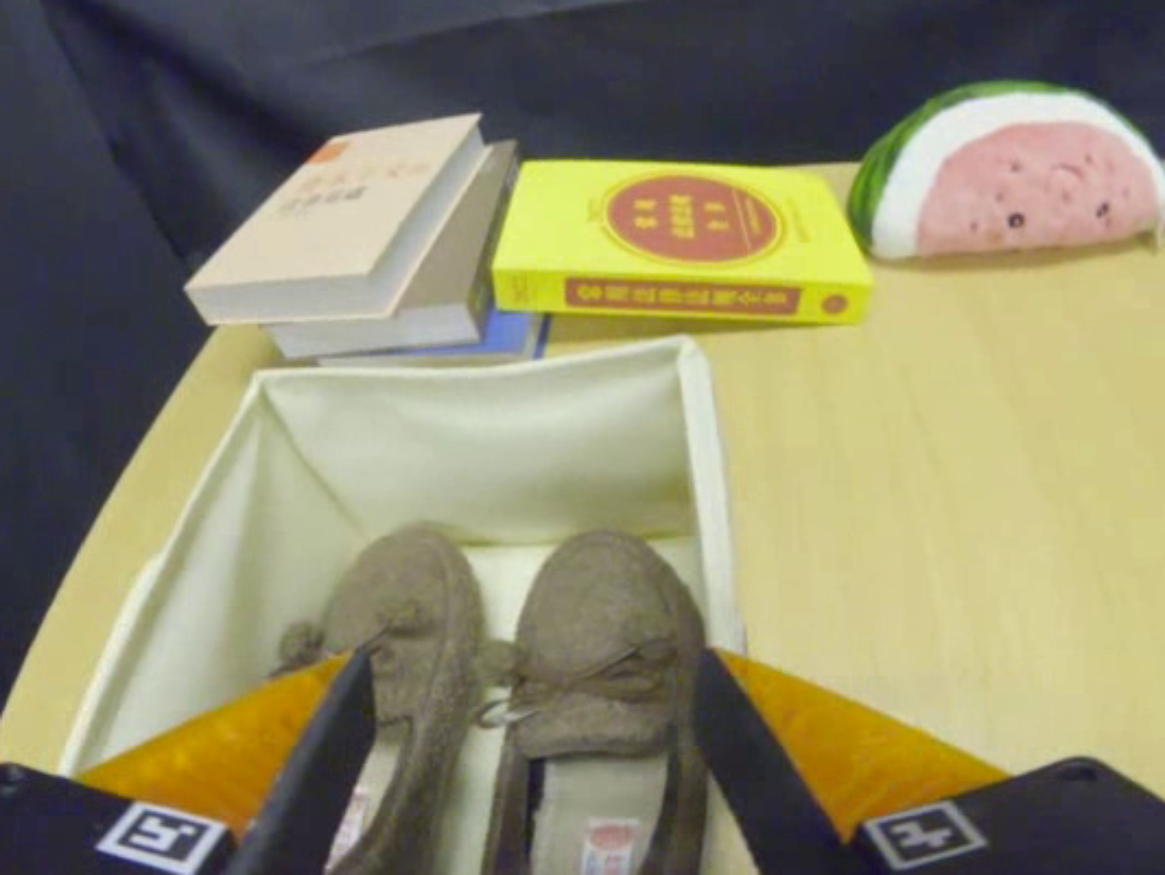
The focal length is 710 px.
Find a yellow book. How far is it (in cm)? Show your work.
Location: (630, 237)
Edges: (502, 232), (858, 248)
Apparent size = √((858 − 502)² + (248 − 232)²) = 356 px
Real size ≈ 26.3 cm
Depth = focal length × real size / apparent size = 710 × 26.3 / 356 = 52.5 cm
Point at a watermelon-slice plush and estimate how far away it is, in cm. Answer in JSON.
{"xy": [1008, 171], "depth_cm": 44.6}
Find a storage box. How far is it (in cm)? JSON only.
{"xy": [543, 449], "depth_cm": 28.9}
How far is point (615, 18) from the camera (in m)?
0.696
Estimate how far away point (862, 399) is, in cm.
41.8
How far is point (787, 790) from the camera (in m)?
0.081
